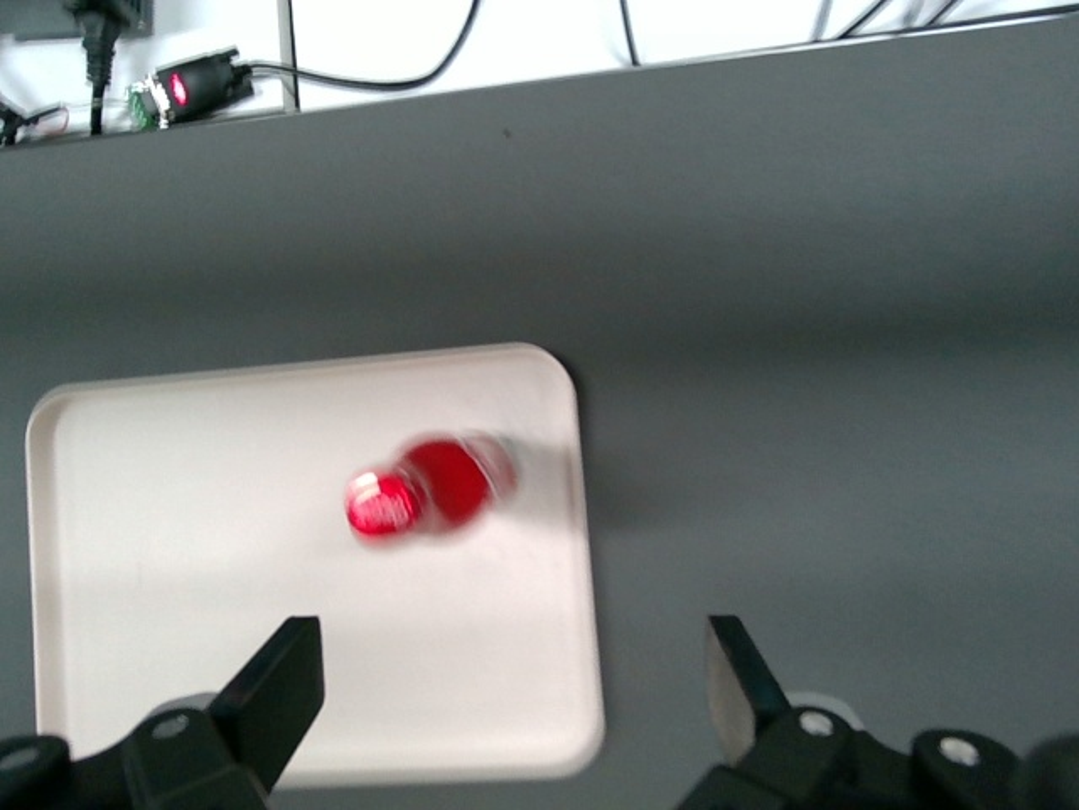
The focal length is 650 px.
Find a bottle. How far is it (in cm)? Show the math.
Location: (444, 480)
Opposite edges: (408, 445), (450, 530)
Size in pixels = √((450 - 408)² + (530 - 445)²) = 95 px
Real size ≈ 4.9 cm
Depth = focal length · real size / size in pixels = 650 · 4.9 / 95 = 33.5 cm
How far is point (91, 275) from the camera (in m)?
0.45
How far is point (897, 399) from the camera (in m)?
0.41
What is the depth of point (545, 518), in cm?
42.2
